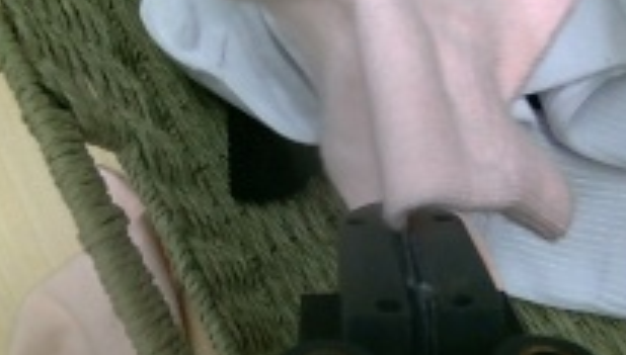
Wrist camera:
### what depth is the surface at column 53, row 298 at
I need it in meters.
0.267 meters.

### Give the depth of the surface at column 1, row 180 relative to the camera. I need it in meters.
0.298 meters.

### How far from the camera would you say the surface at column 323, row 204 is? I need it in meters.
0.261 meters.

